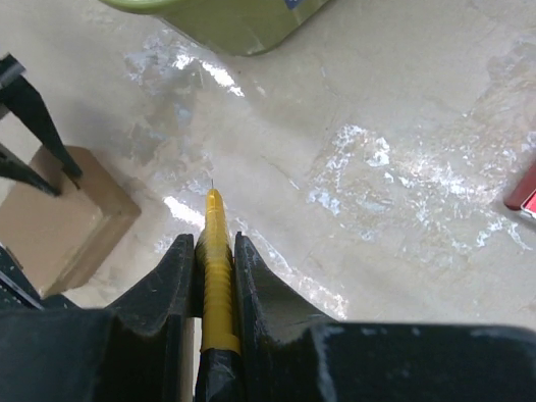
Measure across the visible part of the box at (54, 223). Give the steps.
Physical size ~ 12.2 cm
Edges: (17, 261), (106, 172)
Size in pixels = sqrt((106 - 17)**2 + (261 - 172)**2) = 126 px
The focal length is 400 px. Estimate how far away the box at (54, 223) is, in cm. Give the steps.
Distance = focal length * physical size / size in pixels = 400 * 12.2 / 126 = 38.7 cm
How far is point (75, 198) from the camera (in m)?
0.365
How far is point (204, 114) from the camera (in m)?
0.385
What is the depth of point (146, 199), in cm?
40.9
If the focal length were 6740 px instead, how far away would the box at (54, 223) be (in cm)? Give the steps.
Distance = focal length * physical size / size in pixels = 6740 * 12.2 / 126 = 652.6 cm
